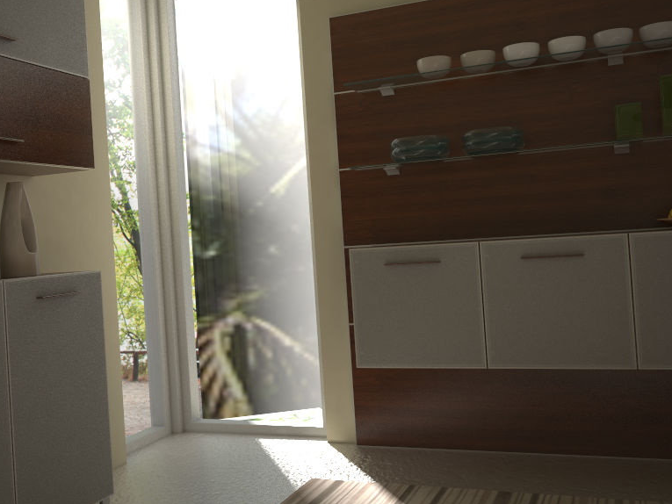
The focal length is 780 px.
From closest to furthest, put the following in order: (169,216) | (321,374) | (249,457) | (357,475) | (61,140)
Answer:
(61,140) → (357,475) → (249,457) → (321,374) → (169,216)

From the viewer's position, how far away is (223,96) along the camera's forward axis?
448cm

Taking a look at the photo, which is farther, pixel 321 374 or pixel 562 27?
pixel 321 374

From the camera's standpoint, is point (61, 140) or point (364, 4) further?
point (364, 4)

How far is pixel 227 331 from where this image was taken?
14.9 ft

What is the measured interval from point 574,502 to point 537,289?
88 cm

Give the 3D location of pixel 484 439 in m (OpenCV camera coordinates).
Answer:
(0.73, 0.92, 3.89)

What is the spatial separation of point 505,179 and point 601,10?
2.89ft

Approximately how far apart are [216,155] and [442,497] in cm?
231

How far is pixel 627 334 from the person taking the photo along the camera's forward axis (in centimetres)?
332

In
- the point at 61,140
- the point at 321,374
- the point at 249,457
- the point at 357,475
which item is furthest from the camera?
the point at 321,374

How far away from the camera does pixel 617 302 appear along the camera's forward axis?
3.33 metres

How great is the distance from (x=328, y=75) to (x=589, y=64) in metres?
1.31

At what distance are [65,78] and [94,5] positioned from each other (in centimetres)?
94

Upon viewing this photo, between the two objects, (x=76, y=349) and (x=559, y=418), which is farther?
(x=559, y=418)

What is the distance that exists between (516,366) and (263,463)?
1337 millimetres

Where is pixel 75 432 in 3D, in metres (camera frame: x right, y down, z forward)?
(-1.06, 0.73, 3.13)

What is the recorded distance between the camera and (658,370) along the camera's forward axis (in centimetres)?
361

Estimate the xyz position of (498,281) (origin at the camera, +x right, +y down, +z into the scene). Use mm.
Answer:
(718, 129, 3493)

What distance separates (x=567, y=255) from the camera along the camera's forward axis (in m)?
3.36

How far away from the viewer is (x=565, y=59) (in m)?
3.55

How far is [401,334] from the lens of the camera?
3.66 m

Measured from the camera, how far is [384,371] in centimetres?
405
